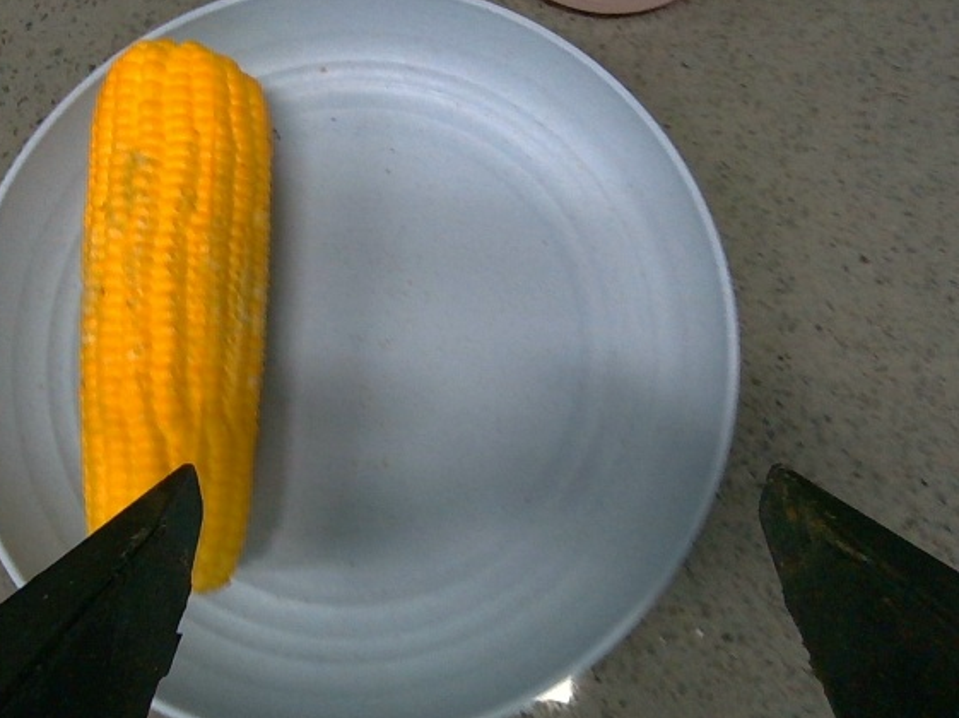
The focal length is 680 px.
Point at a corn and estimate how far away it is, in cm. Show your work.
Location: (178, 202)
Endpoints: (82, 311), (263, 318)
Size in the image = √((263 − 82)² + (318 − 311)²) = 181 px
Actual size ≈ 4.7 cm
Distance = focal length × actual size / size in the image = 680 × 4.7 / 181 = 17.7 cm
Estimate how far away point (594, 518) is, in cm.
20.0
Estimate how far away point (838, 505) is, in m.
0.09
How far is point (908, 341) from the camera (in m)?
0.22
